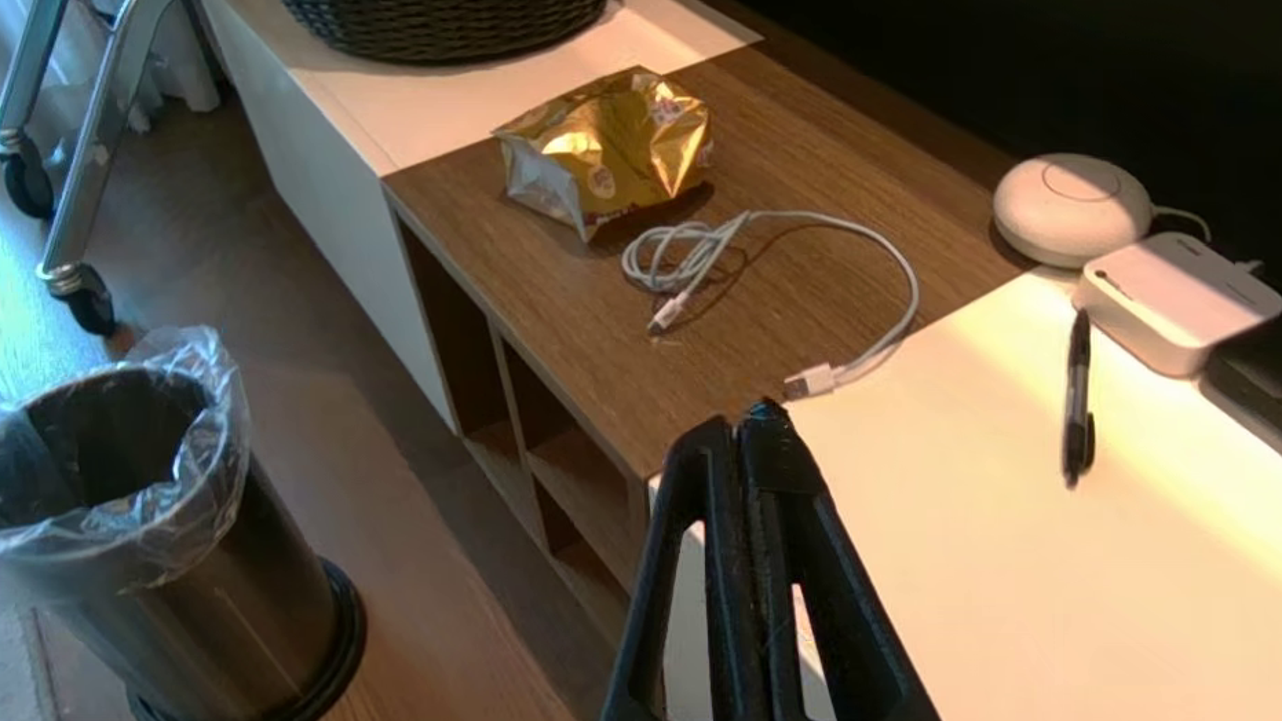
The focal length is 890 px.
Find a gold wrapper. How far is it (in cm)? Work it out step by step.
Position in the image: (610, 147)
Endpoints: (512, 197), (704, 104)
Span in the image = √((704 − 512)² + (197 − 104)²) = 213 px
True span ≈ 15.3 cm
Depth = focal length × true span / span in the image = 890 × 15.3 / 213 = 63.9 cm
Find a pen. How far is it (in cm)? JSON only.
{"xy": [1081, 425], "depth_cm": 49.4}
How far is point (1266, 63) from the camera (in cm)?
54.2
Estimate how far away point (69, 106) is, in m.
1.516
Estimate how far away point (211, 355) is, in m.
0.691
